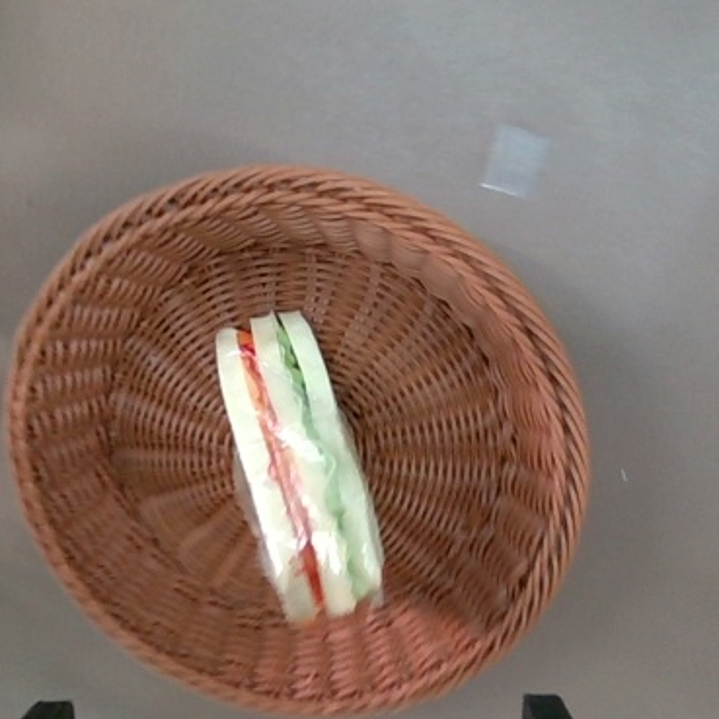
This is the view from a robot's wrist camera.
vertical end effector jog to the sandwich in wrist frame (centimeters): up: 0.6
the basket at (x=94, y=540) left-right relation to gripper: left
